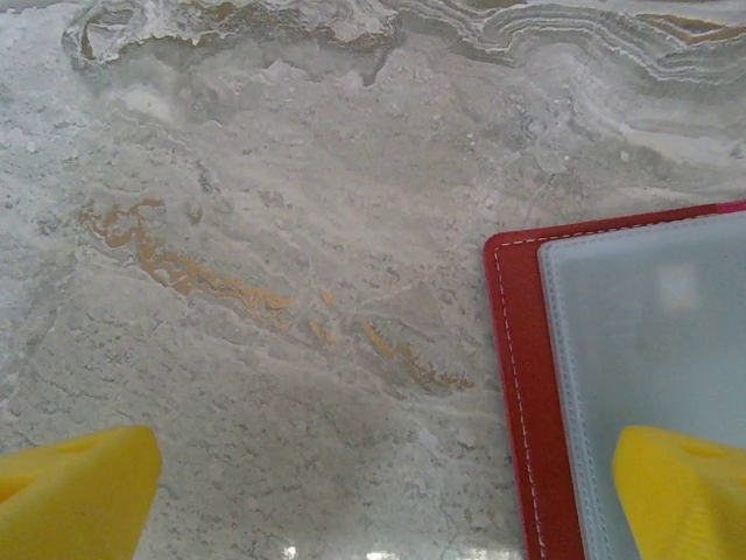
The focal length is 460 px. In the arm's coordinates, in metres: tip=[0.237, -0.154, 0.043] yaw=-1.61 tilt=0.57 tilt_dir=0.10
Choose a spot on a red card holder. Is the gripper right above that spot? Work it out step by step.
Red card holder: at (553, 537)
Spot straight below the gripper: (395, 425)
Offset right in the picture ≈ 0.040 m
Offset up in the picture ≈ -0.025 m
Picture right, in the arm's axes = (cos(yaw), sin(yaw)) = (cos(-1.61), sin(-1.61)) = (-0.039, -0.999)
Picture up, in the arm's axes = (-sin(yaw), cos(yaw)) = (0.999, -0.039)
Move = offset right × picture right + offset up × picture up = 0.040 × (-0.039, -0.999) + (-0.025) × (0.999, -0.039) = (-0.027, -0.039) m
Target = tip + move = (0.237, -0.154) + (-0.027, -0.039) = (0.210, -0.193) m
Length of the move = √((-0.027)² + (-0.039)²) = 0.047 m
Lined up (within 0.02 m)? 0.047 ≥ 0.02, so no
